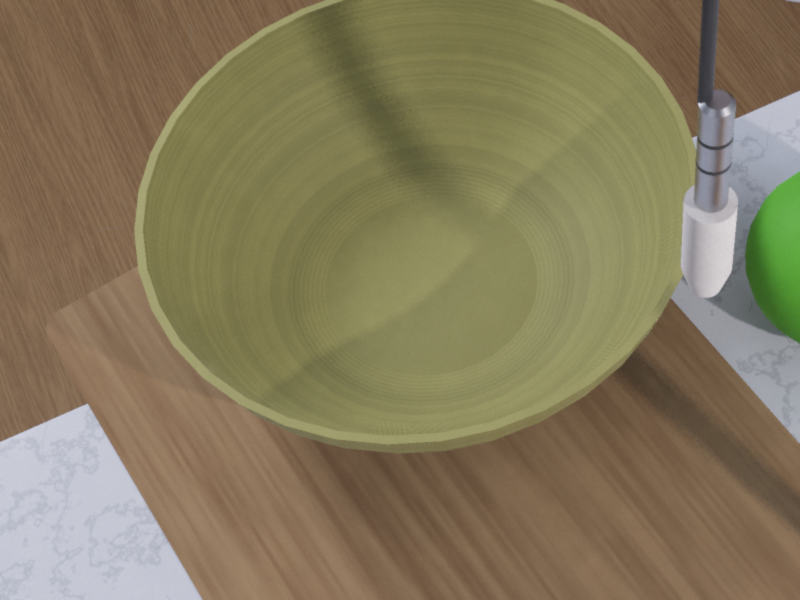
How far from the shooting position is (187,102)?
0.591 metres

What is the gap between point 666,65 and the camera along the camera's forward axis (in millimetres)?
1448

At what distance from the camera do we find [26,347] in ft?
4.493

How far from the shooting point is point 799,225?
53.3cm

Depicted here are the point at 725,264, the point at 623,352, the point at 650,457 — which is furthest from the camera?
the point at 650,457

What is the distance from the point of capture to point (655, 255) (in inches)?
22.20

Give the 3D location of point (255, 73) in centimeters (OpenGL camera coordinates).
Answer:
(-5.5, 8.5, -61.0)

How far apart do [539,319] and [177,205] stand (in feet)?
0.454

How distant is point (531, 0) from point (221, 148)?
0.128 meters

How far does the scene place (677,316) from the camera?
23.24 inches

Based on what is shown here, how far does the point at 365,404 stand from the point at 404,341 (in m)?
0.032

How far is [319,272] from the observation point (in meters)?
0.614

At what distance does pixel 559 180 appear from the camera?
0.614 m

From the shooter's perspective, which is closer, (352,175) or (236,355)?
(236,355)

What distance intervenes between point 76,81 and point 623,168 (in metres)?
1.021

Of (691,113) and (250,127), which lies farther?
(691,113)

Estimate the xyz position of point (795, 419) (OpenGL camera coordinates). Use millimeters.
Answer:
(138, -42, -563)

